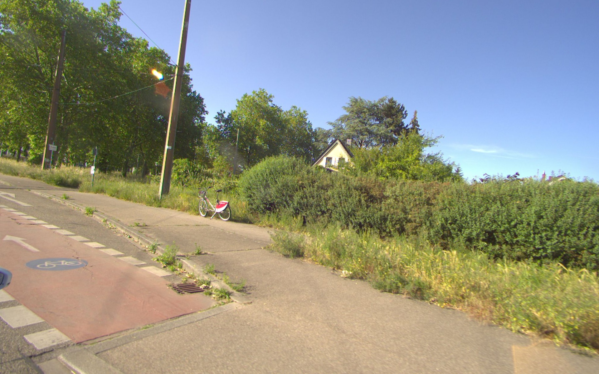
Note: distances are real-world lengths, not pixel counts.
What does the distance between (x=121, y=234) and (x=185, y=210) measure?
4.57m

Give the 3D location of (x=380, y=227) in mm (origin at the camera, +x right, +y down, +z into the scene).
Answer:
(2329, 922, 9003)

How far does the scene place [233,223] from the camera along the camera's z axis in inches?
419

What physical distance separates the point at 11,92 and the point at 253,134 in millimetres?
31700

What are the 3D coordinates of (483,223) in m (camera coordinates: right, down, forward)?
(4.44, 0.65, 7.49)

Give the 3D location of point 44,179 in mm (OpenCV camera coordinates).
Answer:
(-16472, -950, 19783)

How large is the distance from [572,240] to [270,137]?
48197 mm

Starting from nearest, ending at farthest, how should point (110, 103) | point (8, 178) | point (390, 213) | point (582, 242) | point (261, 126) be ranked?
point (582, 242) < point (390, 213) < point (8, 178) < point (110, 103) < point (261, 126)

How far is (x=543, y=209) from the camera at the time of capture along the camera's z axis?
275 inches

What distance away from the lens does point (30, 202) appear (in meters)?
11.0

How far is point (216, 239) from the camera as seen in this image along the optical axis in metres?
7.64

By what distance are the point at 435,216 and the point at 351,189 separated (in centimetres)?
271

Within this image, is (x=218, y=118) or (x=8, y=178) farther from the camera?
(x=218, y=118)

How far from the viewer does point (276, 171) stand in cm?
1153

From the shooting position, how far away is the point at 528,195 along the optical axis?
761 centimetres

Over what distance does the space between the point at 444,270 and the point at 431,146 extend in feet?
32.1

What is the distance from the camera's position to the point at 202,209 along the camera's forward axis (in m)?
11.3

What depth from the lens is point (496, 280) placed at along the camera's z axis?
4.68 m

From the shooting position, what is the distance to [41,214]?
29.3ft

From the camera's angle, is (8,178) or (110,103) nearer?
(8,178)

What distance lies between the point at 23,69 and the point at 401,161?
29.8 meters

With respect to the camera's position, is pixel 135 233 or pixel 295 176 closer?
pixel 135 233

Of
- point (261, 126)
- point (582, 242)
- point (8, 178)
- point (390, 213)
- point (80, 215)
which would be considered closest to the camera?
point (582, 242)
